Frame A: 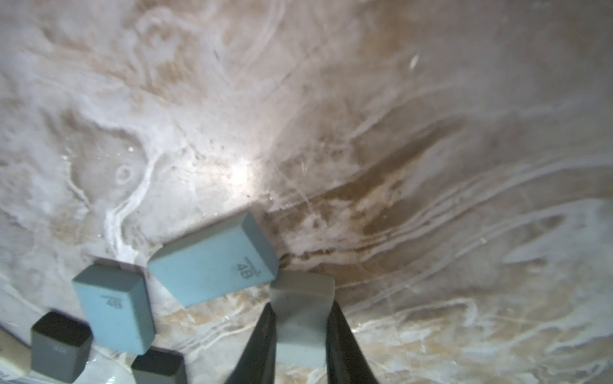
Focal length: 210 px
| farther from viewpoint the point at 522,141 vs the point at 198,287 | point at 198,287 |
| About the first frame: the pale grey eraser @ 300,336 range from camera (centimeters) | 9.0 |
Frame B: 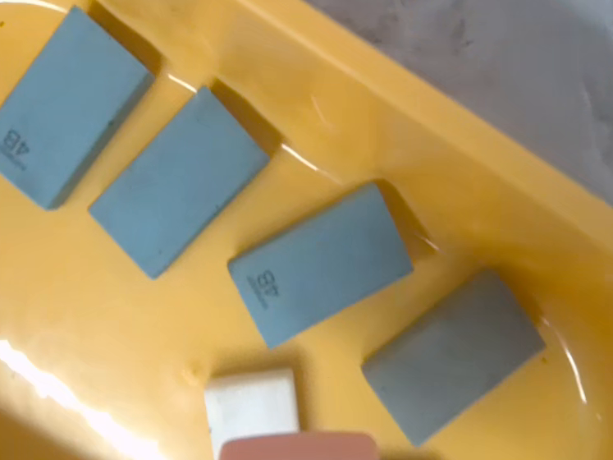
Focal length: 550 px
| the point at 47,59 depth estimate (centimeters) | 14.2 |
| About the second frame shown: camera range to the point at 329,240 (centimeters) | 14.3 |
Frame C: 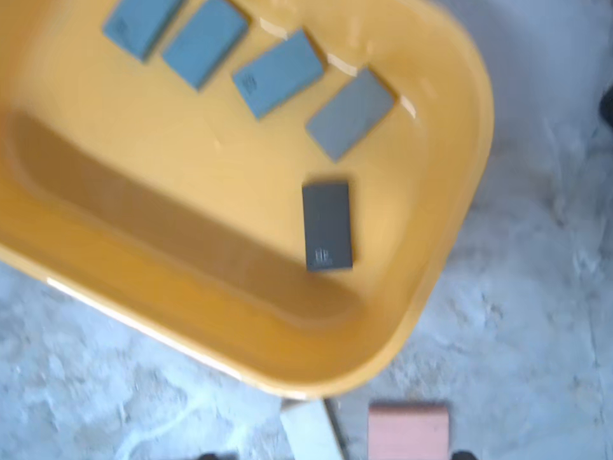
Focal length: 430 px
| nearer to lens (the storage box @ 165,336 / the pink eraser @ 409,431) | storage box |
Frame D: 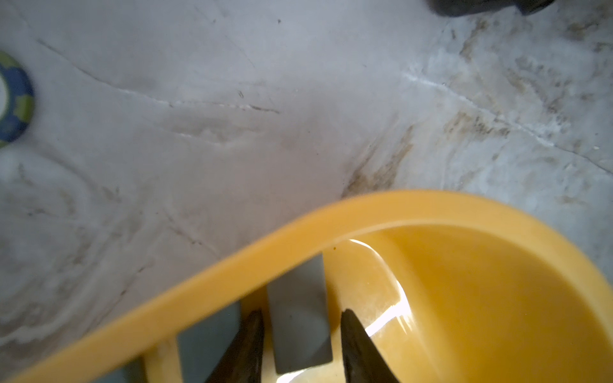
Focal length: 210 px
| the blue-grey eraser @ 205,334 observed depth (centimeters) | 8.5 |
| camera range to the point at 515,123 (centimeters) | 10.7 |
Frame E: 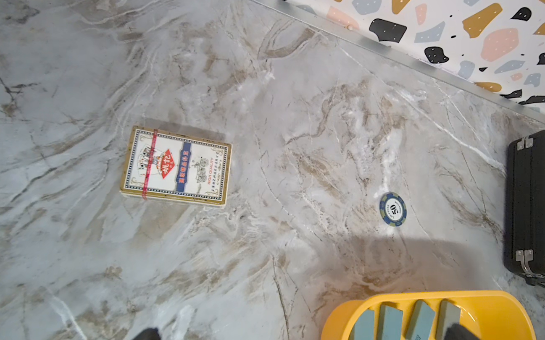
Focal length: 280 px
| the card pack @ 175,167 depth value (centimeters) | 27.1 |
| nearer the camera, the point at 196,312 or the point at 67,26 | point at 196,312 |
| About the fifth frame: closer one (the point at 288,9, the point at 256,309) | point at 256,309 |
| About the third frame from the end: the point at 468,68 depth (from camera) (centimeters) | 17.2 |
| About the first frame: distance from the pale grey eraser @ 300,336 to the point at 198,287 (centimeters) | 4.5 |
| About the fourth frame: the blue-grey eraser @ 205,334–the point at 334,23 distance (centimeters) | 13.6 |
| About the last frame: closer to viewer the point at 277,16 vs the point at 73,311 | point at 73,311 |
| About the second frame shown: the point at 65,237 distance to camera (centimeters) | 15.5 |
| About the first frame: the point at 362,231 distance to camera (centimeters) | 7.8 |
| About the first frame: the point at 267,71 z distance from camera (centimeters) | 6.0 |
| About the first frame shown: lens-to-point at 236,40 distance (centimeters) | 5.7 |
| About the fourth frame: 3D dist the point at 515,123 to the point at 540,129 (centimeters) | 1.5 |
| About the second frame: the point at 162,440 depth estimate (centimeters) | 15.9 |
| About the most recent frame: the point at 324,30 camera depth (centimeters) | 39.1 |
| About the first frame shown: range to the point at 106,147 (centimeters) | 7.4 |
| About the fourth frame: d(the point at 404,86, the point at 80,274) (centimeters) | 16.3 |
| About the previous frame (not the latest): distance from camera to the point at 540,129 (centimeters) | 10.9 |
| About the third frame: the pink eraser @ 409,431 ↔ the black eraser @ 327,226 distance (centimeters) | 11.3 |
